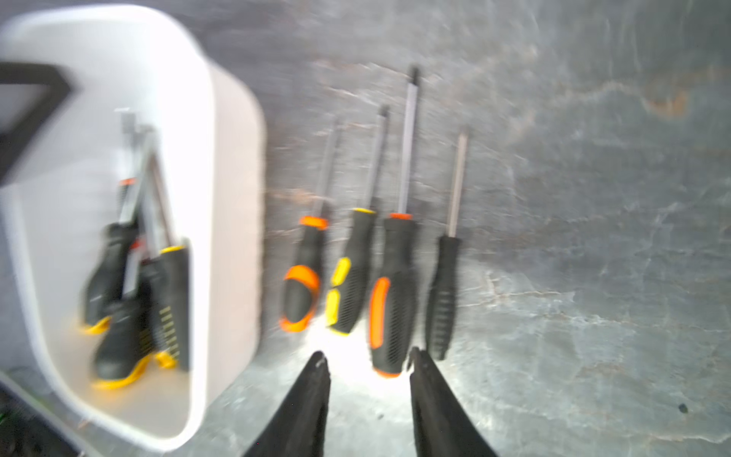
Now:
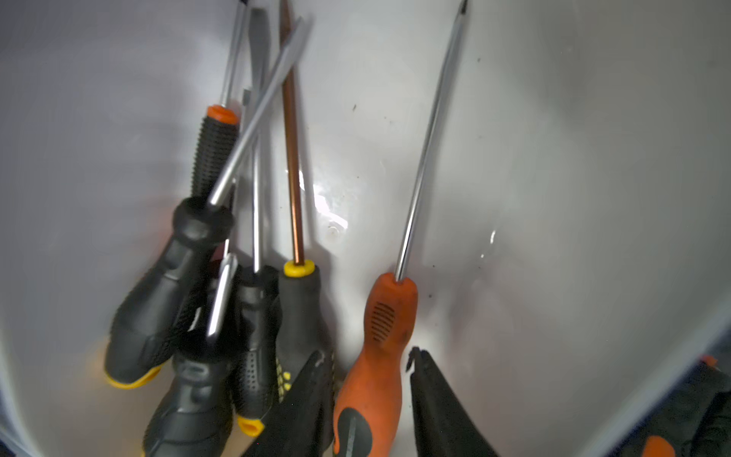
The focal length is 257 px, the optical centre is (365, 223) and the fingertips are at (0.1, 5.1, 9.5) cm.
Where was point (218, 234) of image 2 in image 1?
[130, 238]
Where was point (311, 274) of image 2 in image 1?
[178, 250]
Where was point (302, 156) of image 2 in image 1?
[165, 192]
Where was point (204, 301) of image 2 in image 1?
[126, 275]
